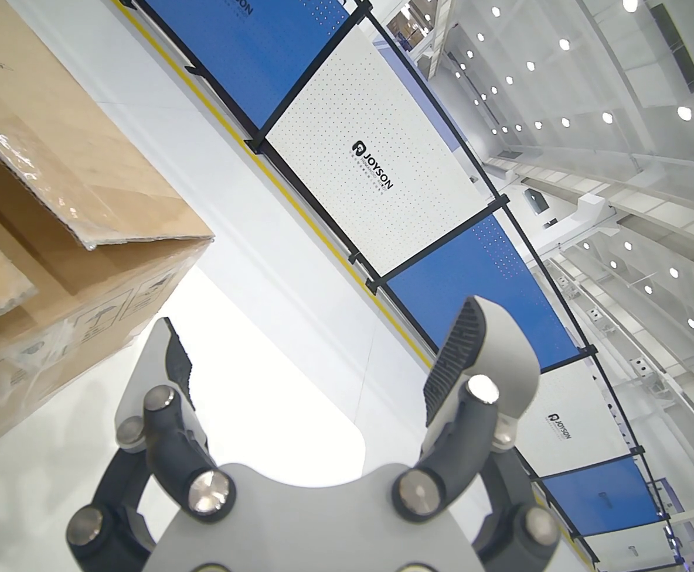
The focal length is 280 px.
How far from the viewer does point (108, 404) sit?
8.96 inches

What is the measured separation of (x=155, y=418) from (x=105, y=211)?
0.357 ft

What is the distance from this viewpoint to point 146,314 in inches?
8.90

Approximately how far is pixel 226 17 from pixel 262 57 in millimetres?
346

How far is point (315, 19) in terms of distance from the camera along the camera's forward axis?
1549 mm

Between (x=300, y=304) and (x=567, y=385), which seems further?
(x=567, y=385)

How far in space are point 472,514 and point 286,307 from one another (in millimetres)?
1833

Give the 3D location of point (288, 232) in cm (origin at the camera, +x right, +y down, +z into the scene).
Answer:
(-40.8, -33.4, 189.2)

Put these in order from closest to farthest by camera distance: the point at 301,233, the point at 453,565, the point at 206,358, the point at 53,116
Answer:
1. the point at 453,565
2. the point at 53,116
3. the point at 206,358
4. the point at 301,233

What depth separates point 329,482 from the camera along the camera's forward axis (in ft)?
1.154

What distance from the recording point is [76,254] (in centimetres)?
13.0

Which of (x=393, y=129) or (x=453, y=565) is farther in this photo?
(x=393, y=129)

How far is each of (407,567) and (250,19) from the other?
2.391 m

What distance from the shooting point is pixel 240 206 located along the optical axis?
1.640 meters

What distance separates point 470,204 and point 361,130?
2.689 ft

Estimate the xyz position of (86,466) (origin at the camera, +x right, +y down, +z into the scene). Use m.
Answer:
(-0.203, 0.142, 0.195)

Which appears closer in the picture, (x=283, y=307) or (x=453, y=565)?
(x=453, y=565)

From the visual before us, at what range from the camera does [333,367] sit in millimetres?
1495

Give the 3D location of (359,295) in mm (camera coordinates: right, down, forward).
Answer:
(82, 103, 2198)

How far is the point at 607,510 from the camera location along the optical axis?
2.856 m

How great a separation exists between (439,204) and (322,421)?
172.8 cm

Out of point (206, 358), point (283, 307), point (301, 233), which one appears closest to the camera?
point (206, 358)

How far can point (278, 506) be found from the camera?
53 millimetres
